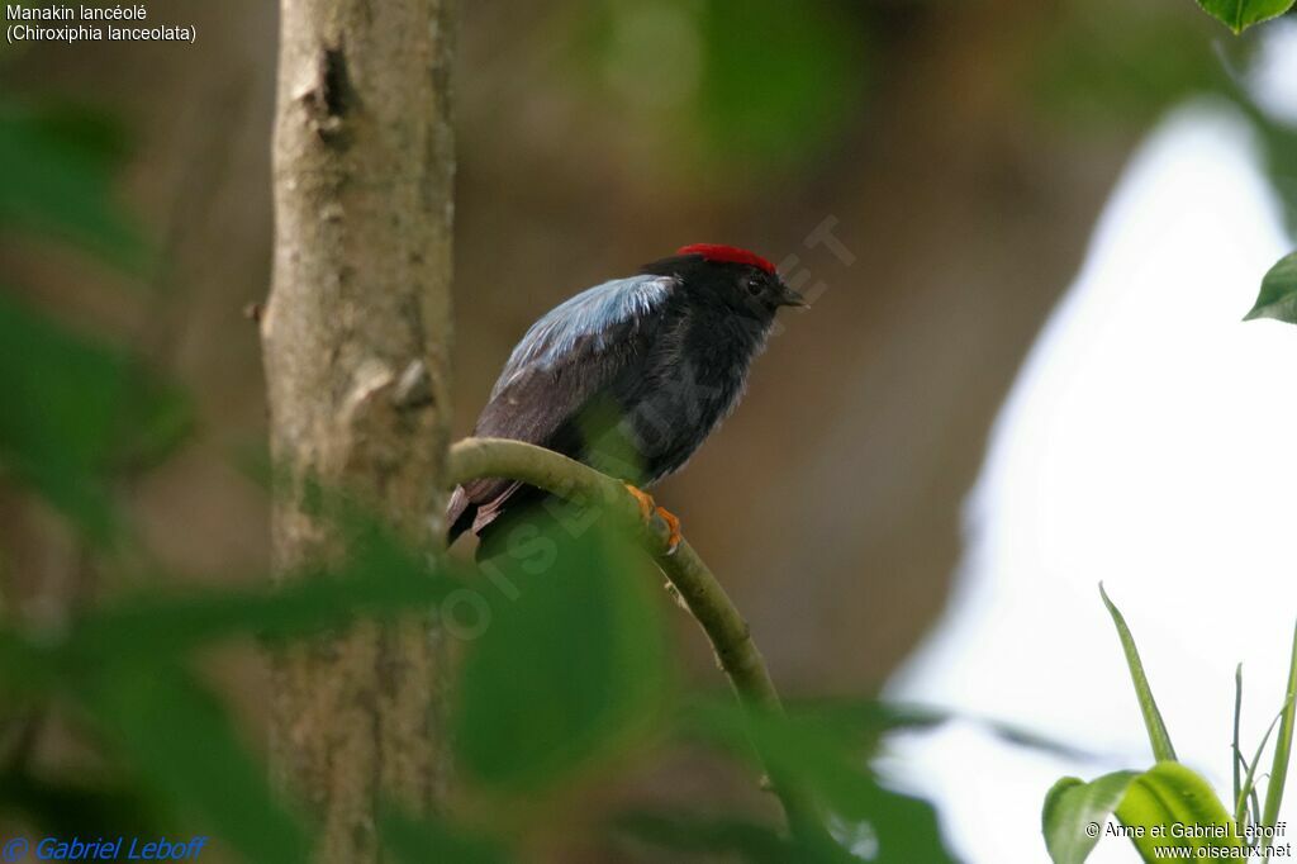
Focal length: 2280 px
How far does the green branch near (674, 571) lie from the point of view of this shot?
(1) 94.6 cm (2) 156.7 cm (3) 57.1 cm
3
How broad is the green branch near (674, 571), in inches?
0.3 in
